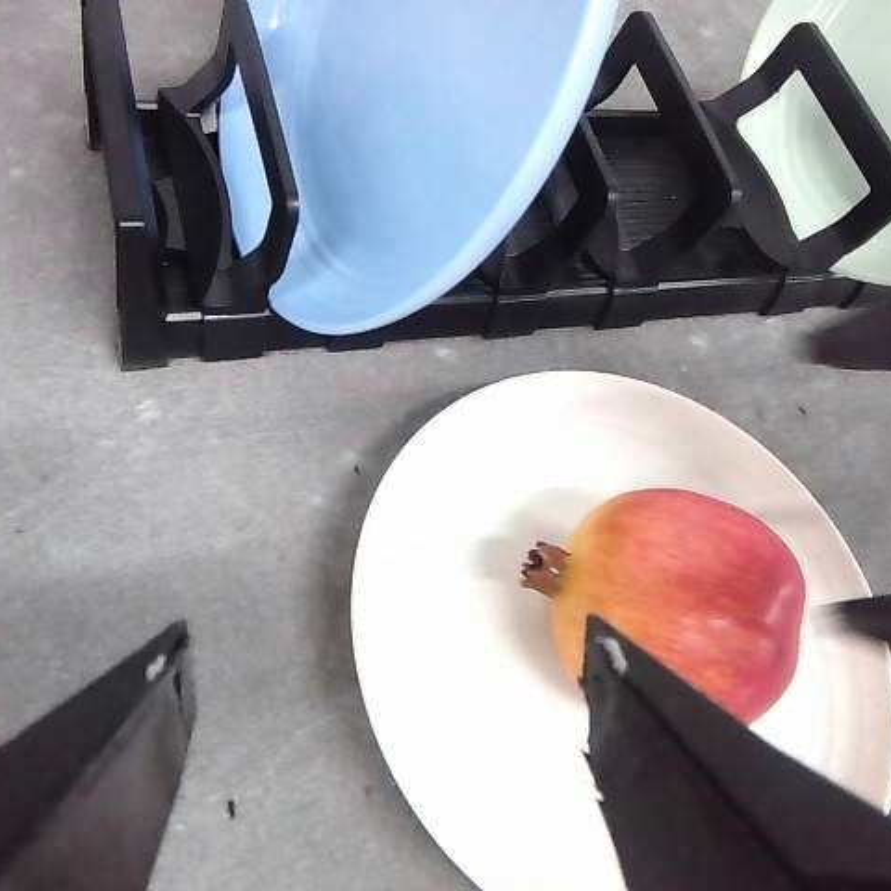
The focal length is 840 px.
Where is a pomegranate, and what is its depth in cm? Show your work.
Position in the image: (676, 567)
Endpoints: (529, 557), (799, 627)
Size in the image = √((799 − 529)² + (627 − 557)²) = 279 px
Actual size ≈ 8.6 cm
Depth = focal length × actual size / size in the image = 840 × 8.6 / 279 = 25.9 cm
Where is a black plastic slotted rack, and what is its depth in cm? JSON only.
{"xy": [672, 232], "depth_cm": 35.9}
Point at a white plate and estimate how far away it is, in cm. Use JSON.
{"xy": [479, 719], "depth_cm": 28.6}
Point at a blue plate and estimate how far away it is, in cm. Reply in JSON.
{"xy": [429, 112], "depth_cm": 27.4}
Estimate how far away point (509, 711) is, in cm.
29.1
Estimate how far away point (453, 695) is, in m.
0.287
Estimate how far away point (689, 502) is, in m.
0.276
